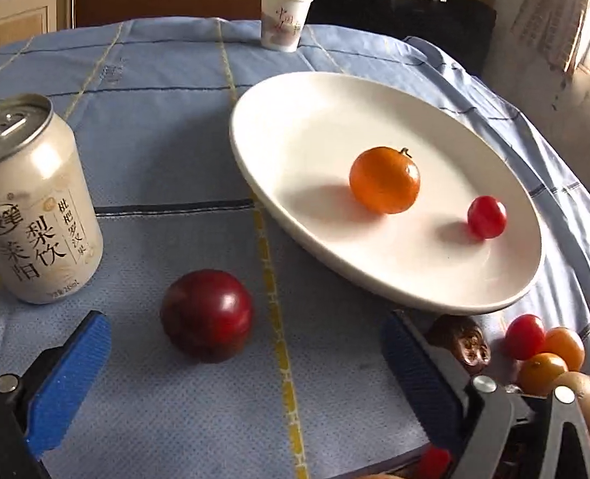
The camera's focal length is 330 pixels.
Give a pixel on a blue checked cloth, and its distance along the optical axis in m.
(168, 169), 0.21 meters
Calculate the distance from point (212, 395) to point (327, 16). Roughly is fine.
About 1.28 meters.
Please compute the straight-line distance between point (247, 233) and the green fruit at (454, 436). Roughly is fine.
No green fruit in view.
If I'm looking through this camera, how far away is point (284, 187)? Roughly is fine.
About 0.21 meters.
